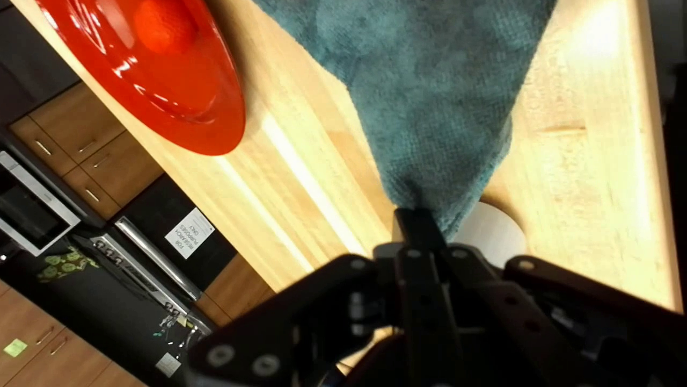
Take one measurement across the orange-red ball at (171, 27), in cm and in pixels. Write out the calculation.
Actual span ≈ 4.5 cm
Opposite edges: (133, 27), (195, 27)
Apparent span = 195 - 133 = 62 px
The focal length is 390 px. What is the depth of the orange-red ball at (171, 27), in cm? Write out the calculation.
Depth = focal length · actual span / apparent span = 390 · 4.5 / 62 = 28.3 cm
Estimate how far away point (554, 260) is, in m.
0.294
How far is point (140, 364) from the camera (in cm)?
279.6
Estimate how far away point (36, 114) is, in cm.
209.4
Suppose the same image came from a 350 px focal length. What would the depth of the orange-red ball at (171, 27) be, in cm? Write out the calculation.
Depth = focal length · actual span / apparent span = 350 · 4.5 / 62 = 25.4 cm
